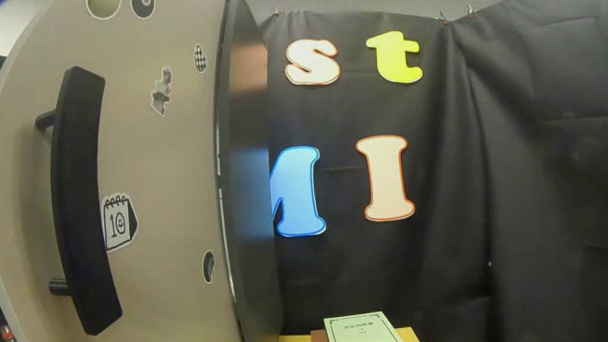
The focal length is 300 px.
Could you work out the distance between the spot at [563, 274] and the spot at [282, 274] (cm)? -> 79.9 centimeters.
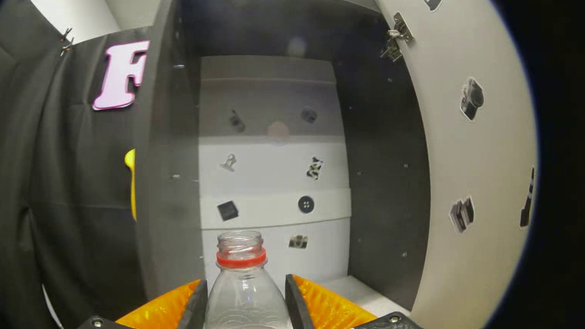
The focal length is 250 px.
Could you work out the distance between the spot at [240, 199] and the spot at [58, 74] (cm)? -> 117.8 centimeters.
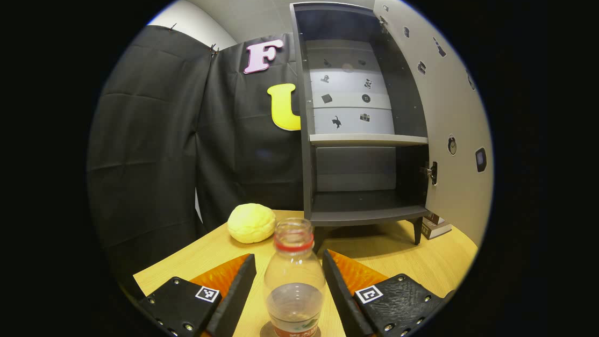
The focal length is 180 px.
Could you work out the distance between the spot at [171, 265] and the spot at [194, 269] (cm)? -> 8.7 centimeters.
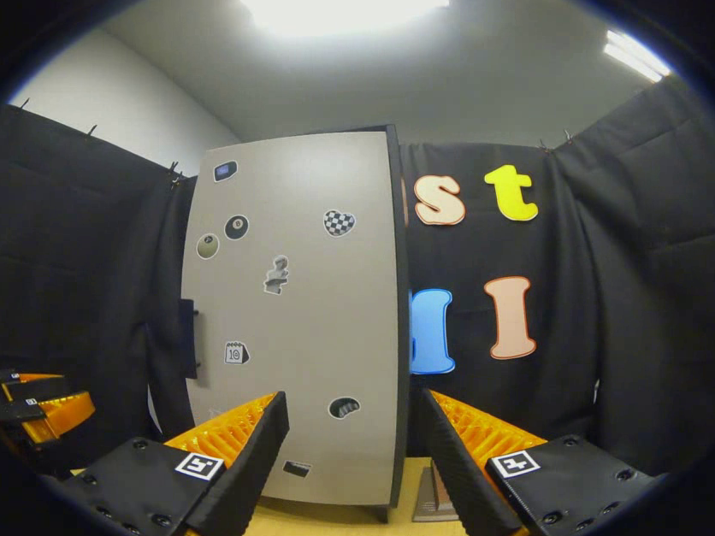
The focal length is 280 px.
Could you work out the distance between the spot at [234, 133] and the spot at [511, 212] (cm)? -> 275.8 centimeters.
